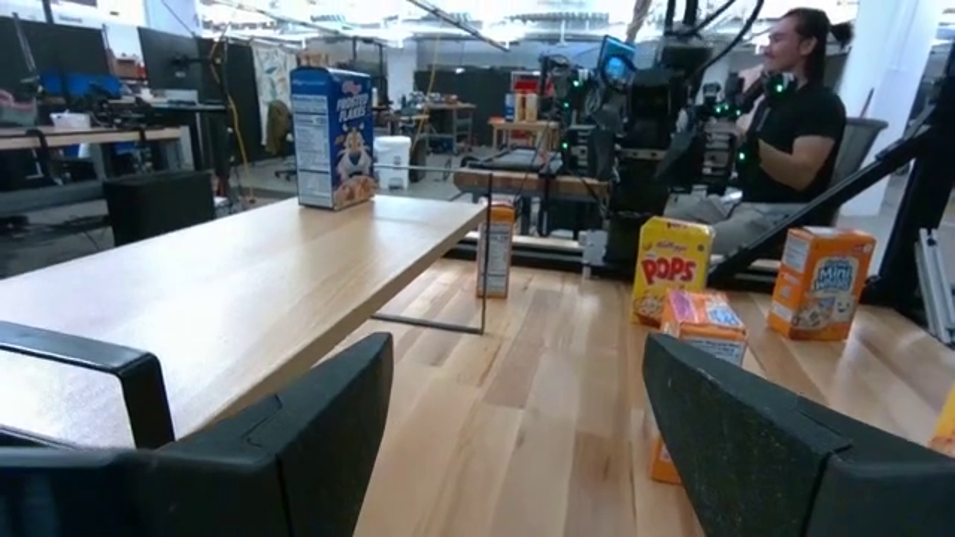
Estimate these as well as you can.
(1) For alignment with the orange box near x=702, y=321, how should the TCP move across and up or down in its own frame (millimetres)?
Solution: 128 right / 77 down
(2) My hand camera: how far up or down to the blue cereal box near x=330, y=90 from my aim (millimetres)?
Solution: 62 up
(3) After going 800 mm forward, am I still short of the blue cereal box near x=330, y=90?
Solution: No.
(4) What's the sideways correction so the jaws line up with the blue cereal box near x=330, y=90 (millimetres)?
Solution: 140 left
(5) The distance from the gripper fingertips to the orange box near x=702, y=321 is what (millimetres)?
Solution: 232
